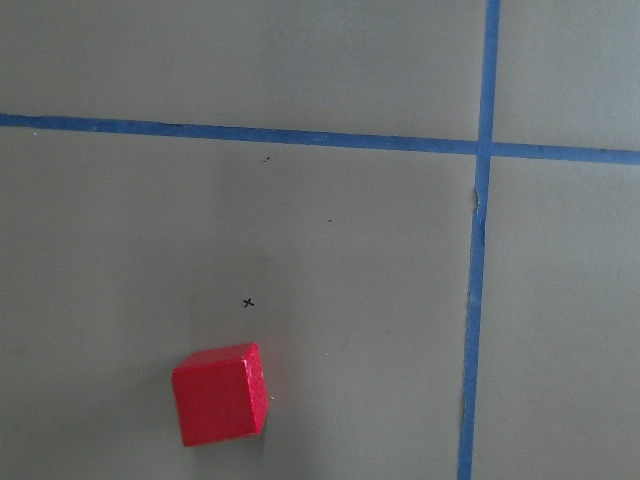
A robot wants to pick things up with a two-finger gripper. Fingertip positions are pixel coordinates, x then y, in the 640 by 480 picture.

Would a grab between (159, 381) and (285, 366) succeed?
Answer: Yes

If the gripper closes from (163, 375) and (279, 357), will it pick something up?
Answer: Yes

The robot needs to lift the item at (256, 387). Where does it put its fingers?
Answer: [[210, 329], [238, 446]]

